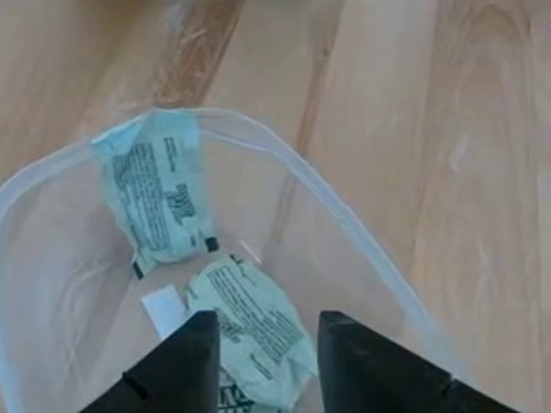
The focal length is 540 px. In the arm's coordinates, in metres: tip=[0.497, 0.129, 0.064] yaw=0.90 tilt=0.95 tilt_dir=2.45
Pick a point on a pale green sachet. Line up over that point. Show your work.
Pale green sachet: pixel (268, 345)
Where the gripper would land: (245, 412)
Offset right in the image ≈ 0.007 m
Offset up in the image ≈ 0.018 m
Image right, in the arm's axes = (cos(yaw), sin(yaw)) = (cos(0.90), sin(0.90)) = (0.622, 0.783)
Image up, in the arm's axes = (-sin(yaw), cos(yaw)) = (-0.783, 0.622)
Move = offset right × image right + offset up × image up = 0.007 × (0.622, 0.783) + 0.018 × (-0.783, 0.622) = (-0.010, 0.017) m
New position = tip + move = (0.497, 0.129) + (-0.010, 0.017) = (0.487, 0.146) m
Distance to move = √((-0.010)² + 0.017²) = 0.01972 m
Lined up before moving (within 0.02 m)? 0.01972 < 0.02, so yes
